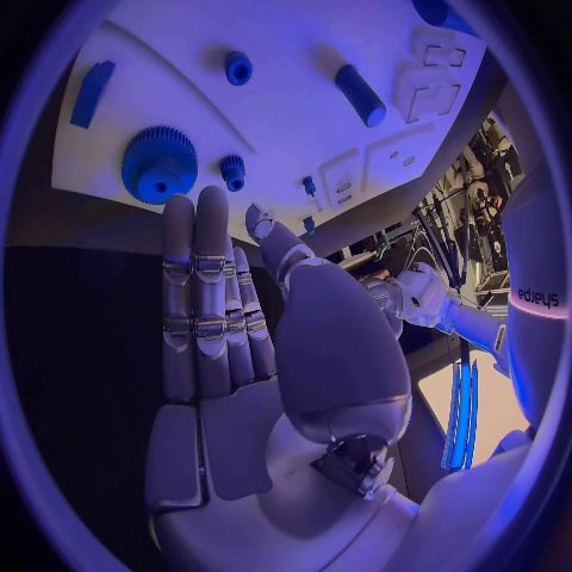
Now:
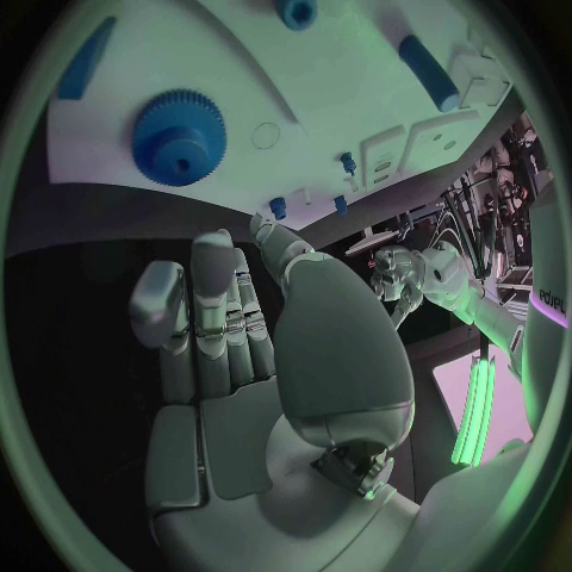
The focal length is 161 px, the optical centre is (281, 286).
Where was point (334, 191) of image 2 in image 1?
[301, 212]
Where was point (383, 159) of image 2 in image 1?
[342, 180]
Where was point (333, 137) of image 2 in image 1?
[291, 163]
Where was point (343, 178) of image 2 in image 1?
[309, 200]
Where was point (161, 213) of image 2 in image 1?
[143, 229]
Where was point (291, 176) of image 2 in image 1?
[257, 200]
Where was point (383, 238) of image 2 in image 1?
[361, 259]
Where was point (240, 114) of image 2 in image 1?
[208, 148]
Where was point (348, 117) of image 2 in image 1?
[303, 145]
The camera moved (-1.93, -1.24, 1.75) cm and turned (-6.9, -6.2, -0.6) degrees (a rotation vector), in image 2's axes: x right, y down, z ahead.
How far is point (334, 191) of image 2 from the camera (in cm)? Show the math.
In image 1: (301, 212)
Lens distortion: too large to triangulate
Depth ≈ 22.8 cm
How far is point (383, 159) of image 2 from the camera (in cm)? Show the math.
In image 1: (342, 180)
Lens distortion: too large to triangulate
Depth ≈ 15.0 cm
